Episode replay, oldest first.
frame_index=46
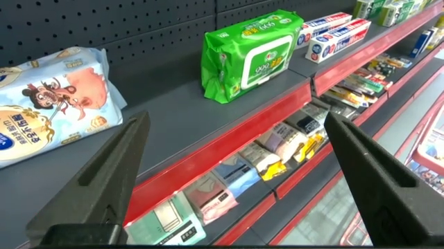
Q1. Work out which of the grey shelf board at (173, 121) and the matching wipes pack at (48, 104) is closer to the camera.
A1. The matching wipes pack

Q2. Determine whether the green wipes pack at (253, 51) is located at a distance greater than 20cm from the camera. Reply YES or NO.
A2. YES

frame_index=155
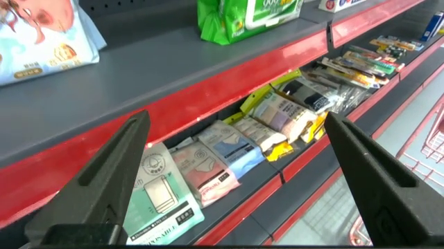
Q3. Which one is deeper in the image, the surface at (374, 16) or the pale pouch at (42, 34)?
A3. The surface at (374, 16)

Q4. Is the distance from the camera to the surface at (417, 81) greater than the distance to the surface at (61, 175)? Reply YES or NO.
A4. YES

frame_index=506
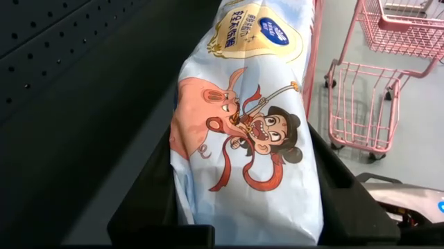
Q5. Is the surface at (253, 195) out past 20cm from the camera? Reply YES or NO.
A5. NO

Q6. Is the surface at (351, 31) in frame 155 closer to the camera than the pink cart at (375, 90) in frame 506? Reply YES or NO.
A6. YES

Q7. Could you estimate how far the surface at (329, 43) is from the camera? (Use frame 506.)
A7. 198.2cm

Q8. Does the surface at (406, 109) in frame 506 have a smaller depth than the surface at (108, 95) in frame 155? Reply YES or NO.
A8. NO

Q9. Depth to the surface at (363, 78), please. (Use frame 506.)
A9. 166.7cm

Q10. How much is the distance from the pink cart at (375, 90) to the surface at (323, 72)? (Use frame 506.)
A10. 36.7cm

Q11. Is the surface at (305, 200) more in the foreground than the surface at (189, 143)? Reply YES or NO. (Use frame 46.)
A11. NO

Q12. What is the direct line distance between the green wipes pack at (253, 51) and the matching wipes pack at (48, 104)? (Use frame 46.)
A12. 28.8cm

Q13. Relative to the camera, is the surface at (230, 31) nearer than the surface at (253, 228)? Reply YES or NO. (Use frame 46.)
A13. YES

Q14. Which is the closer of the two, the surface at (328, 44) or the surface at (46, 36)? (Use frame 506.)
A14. The surface at (46, 36)

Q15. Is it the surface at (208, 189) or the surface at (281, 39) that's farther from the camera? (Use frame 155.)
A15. The surface at (208, 189)

